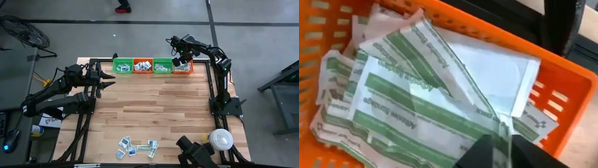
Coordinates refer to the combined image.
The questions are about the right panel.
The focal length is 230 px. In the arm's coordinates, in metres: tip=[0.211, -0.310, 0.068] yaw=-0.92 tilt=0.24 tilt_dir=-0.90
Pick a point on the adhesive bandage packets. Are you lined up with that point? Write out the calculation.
Adhesive bandage packets: at (421, 110)
Going straight down, the gripper lands at: (500, 136)
Gap right in the picture ≈ -0.037 m
Gap up in the picture ≈ 0.012 m
Picture right, in the arm's axes = (cos(yaw), sin(yaw)) = (cos(-0.92), sin(-0.92)) = (0.606, -0.796)
Picture up, in the arm's axes = (-sin(yaw), cos(yaw)) = (0.796, 0.606)
Move = gap right * picture right + gap up * picture up = -0.037 * (0.606, -0.796) + 0.012 * (0.796, 0.606) = (-0.013, 0.037) m
New position = tip + move = (0.211, -0.310) + (-0.013, 0.037) = (0.198, -0.273) m
Length of the move = sqrt((-0.013)^2 + 0.037^2) = 0.039 m
Lined up (within 0.02 m)? 0.039 >= 0.02, so no
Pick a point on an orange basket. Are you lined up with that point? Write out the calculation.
Orange basket: at (564, 121)
Going straight down, the gripper lands at: (500, 136)
Gap right in the picture ≈ 0.047 m
Gap up in the picture ≈ -0.004 m
Picture right, in the arm's axes = (cos(yaw), sin(yaw)) = (cos(-0.92), sin(-0.92)) = (0.606, -0.796)
Picture up, in the arm's axes = (-sin(yaw), cos(yaw)) = (0.796, 0.606)
Move = gap right * picture right + gap up * picture up = 0.047 * (0.606, -0.796) + (-0.004) * (0.796, 0.606) = (0.025, -0.040) m
New position = tip + move = (0.211, -0.310) + (0.025, -0.040) = (0.236, -0.350) m
Length of the move = sqrt(0.025^2 + (-0.040)^2) = 0.047 m
Lined up (within 0.02 m)? 0.047 >= 0.02, so no
